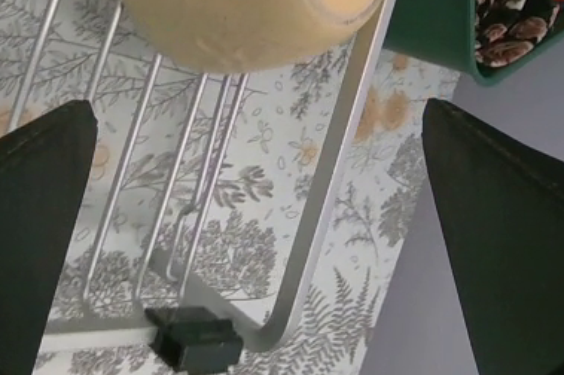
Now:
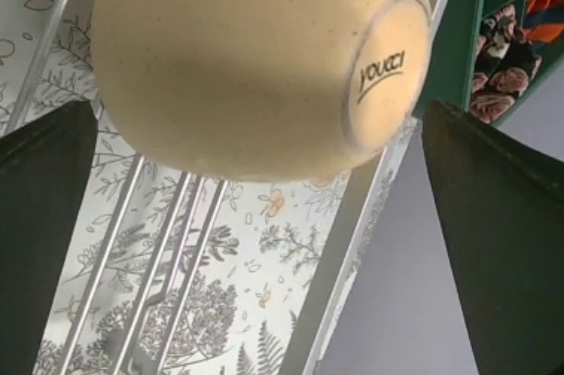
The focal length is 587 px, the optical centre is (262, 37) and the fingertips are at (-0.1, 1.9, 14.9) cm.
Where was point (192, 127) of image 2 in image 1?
[188, 2]
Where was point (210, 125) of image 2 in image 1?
out of view
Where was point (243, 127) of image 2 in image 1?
out of view
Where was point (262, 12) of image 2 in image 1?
out of view
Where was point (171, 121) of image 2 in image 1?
[172, 0]
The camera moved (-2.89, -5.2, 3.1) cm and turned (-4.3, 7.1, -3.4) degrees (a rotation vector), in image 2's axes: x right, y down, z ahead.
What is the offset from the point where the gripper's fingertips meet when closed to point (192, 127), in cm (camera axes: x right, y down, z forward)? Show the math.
In image 1: (188, 2)
Lens distortion: small
Without the rotation = (188, 2) rotated by (4.3, -7.1, 3.4) degrees = (115, -51)
Shift in y = -51 − 127 = -178 px
Pixels from centre = -51 − 37 = -88 px
Depth = (focal length × move down − pixels from centre × move ahead) ÷ shift = (587 × (-5.2) − (-88) × 3.1) ÷ (-178) = (-3052.4 − (-272.8)) ÷ (-178) = -2779.6 ÷ (-178) = 15.6 cm
Right of the camera = (x − centre x) × depth ÷ focal length = (192 − 262) × 15.6 ÷ 587 = -1.9 cm
Down from the camera = (y − centre y) × depth ÷ focal length = (127 − 37) × 15.6 ÷ 587 = 2.4 cm
Offset = (right, down, depth) − fingertips = (-1.9, 2.4, 15.6) − (-0.1, 1.9, 14.9) = (-1.8, 0.5, 0.7) cm
Would the fingertips close on that exact spot? yes
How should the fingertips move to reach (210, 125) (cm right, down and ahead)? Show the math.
In image 1: out of view, so can't triangulate
Estimated depth ≈ 15.4 cm
Right of the camera = (x − centre x) × depth ÷ focal length = (210 − 262) × 15.4 ÷ 587 = -1.4 cm
Down from the camera = (y − centre y) × depth ÷ focal length = (125 − 37) × 15.4 ÷ 587 = 2.3 cm
Offset = (right, down, depth) − fingertips = (-1.4, 2.3, 15.4) − (-0.1, 1.9, 14.9) = (-1.3, 0.4, 0.5) cm
Would the fingertips close on that exact spot? yes
